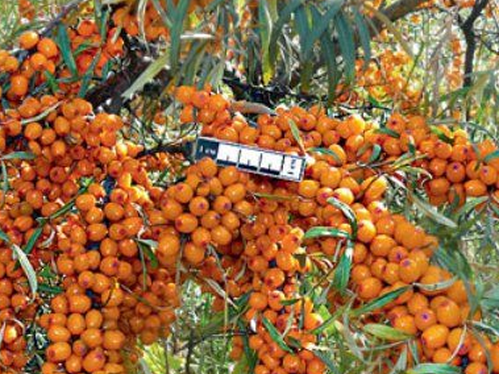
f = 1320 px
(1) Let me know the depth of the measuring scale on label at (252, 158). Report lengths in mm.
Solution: Approx. 661 mm
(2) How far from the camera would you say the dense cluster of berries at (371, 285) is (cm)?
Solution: Approx. 64.0 cm
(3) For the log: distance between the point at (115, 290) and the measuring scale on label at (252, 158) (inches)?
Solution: Approx. 3.9 in
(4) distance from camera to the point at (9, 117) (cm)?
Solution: Approx. 68.4 cm
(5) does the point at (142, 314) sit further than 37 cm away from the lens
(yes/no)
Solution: Yes
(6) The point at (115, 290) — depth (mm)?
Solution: Approx. 683 mm
